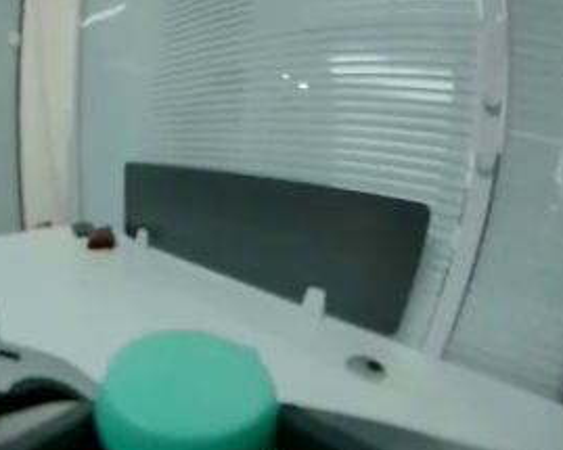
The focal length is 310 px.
1. I'm checking: the lid at pixel (183, 411) further than 5.6 cm from the camera? Write 1 for yes and 0 for no.
1
2. I'm checking: the surface at (296, 147) further than 130 cm from the camera? Write 1 for yes and 0 for no.
0
3. I'm checking: the surface at (40, 70) further than 400 cm from the camera? Write 1 for yes and 0 for no.
0
